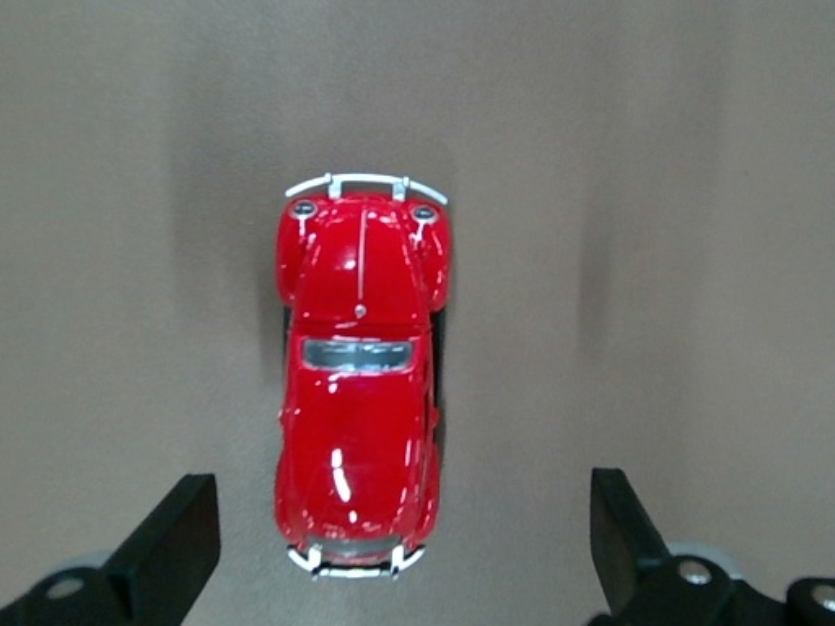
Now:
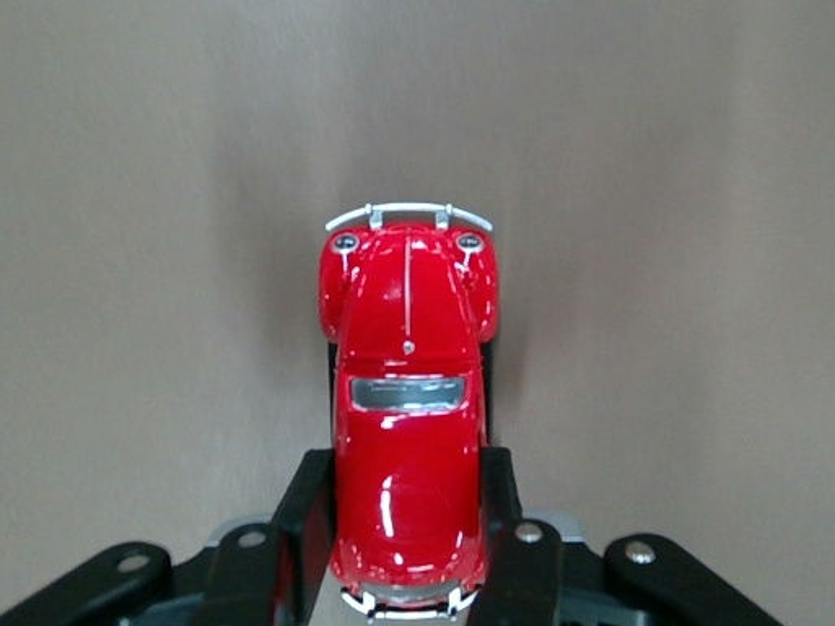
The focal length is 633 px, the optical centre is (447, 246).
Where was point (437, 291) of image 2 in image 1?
moved
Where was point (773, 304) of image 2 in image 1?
hidden
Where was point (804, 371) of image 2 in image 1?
out of view
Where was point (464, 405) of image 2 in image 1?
moved
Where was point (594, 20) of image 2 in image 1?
[554, 363]
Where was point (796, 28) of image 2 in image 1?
[732, 355]
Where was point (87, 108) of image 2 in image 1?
[108, 464]
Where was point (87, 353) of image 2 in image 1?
out of view
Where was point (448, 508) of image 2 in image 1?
moved
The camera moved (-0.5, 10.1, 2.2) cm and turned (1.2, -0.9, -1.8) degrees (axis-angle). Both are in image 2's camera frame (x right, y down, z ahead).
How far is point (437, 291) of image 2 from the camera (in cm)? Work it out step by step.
Match in image 1: it moved, so can't triangulate
Depth ~ 15.0 cm
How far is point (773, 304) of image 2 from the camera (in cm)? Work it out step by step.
Match in image 1: hidden, so can't triangulate
Depth ~ 18.0 cm
